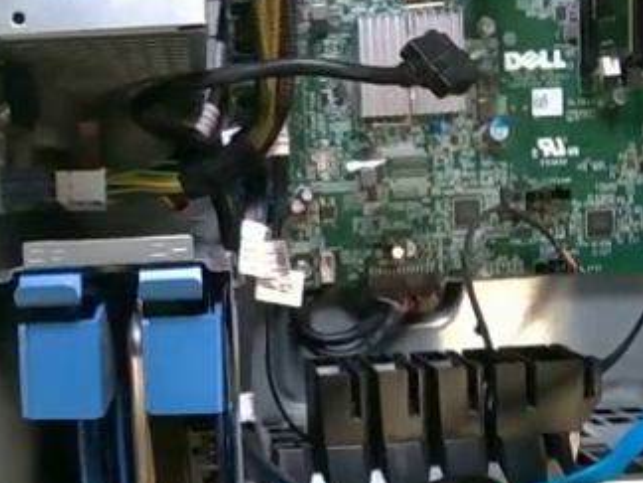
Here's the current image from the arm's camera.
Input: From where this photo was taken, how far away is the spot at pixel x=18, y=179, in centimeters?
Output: about 20.8 cm
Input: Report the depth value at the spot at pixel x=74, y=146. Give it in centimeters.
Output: about 29.0 cm
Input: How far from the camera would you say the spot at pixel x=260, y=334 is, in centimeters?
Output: about 35.1 cm
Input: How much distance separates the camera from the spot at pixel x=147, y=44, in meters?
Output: about 0.206 m
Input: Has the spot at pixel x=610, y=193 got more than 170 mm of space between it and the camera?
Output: yes
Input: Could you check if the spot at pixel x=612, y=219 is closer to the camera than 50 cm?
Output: yes
